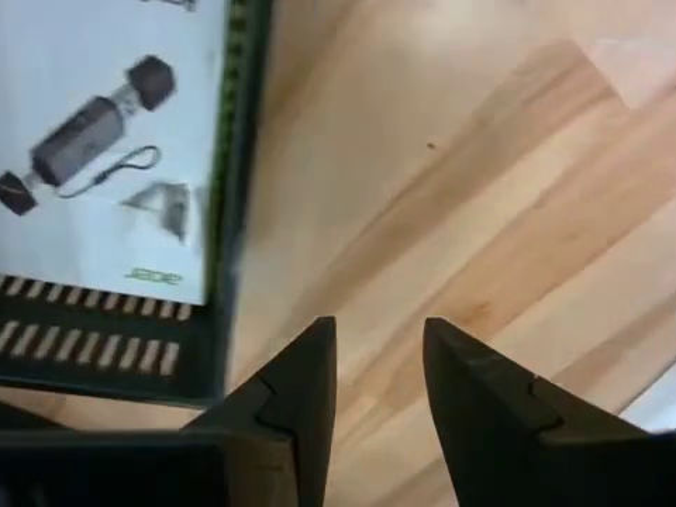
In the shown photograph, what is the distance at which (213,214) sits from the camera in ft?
0.62

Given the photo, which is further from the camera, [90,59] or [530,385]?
[90,59]

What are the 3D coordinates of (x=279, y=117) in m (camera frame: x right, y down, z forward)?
(-0.025, -0.059, 0.200)

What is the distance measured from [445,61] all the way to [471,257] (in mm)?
98

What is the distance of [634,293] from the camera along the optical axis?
257mm

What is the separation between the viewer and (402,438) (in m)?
0.30

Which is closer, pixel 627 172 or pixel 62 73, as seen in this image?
pixel 62 73

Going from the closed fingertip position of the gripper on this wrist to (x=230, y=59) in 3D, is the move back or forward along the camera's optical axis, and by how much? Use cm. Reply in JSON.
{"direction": "forward", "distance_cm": 5.5}

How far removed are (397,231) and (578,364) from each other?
0.500 feet

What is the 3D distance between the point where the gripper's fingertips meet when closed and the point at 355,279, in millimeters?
133

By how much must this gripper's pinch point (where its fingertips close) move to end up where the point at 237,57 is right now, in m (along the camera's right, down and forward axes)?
(-0.047, -0.091, 0.055)

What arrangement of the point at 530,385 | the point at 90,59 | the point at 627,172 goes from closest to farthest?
the point at 530,385
the point at 90,59
the point at 627,172

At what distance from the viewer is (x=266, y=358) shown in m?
0.27

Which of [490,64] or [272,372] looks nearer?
[272,372]

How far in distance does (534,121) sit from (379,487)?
0.881 feet

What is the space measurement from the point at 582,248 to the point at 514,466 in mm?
210

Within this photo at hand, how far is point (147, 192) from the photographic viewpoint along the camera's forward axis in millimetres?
186

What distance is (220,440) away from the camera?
35 mm

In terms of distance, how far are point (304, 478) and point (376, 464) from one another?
0.28 m

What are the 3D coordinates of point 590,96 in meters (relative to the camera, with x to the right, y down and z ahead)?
(0.113, -0.070, 0.202)

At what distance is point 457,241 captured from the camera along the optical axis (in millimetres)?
235

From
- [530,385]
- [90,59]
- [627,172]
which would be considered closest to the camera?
[530,385]

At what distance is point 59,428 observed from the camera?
251 millimetres

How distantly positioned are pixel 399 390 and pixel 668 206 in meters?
0.18

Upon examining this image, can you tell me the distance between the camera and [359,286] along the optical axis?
0.802 feet

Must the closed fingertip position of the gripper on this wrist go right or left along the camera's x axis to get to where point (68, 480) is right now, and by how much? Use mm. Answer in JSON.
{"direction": "left", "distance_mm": 32}

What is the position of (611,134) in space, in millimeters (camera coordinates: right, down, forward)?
(128, -56, 211)
